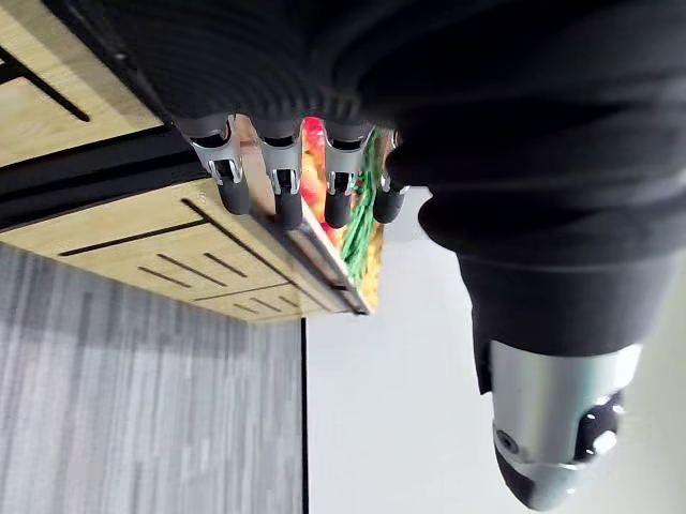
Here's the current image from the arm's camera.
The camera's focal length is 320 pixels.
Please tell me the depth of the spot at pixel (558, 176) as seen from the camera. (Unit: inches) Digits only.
1.7
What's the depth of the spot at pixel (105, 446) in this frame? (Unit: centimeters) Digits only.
79.7
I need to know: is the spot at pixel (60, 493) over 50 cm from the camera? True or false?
True
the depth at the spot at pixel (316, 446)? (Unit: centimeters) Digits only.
202.9
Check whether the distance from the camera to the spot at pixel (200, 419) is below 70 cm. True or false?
False
